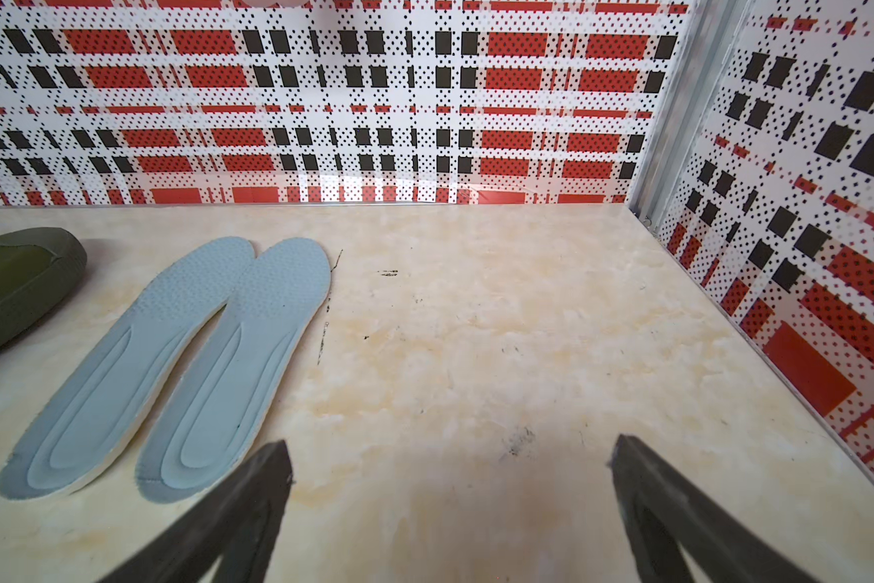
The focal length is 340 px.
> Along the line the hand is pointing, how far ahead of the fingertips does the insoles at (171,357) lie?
Roughly 14 centimetres
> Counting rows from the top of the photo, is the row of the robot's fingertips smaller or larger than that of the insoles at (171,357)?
Larger
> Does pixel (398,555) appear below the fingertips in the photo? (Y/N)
Y
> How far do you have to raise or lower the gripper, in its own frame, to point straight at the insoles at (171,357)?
Down 8 centimetres
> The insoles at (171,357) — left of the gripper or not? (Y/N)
Y
